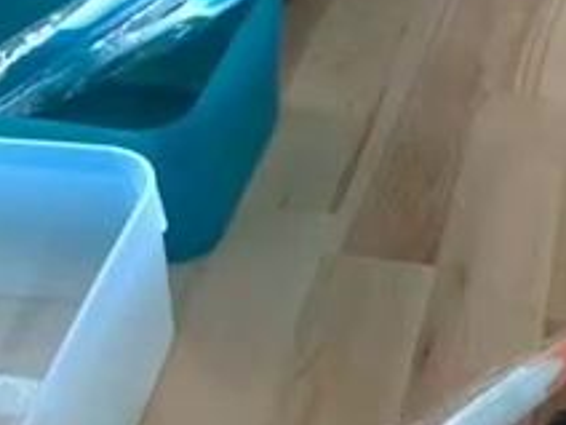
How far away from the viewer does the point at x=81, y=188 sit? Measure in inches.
Looks like 12.3 in.

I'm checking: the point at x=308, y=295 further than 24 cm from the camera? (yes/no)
yes

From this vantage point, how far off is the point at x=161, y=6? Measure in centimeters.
About 38.2 cm.

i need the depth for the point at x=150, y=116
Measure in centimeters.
It's about 42.9 cm away.

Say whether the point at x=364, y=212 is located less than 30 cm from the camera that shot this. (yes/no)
no

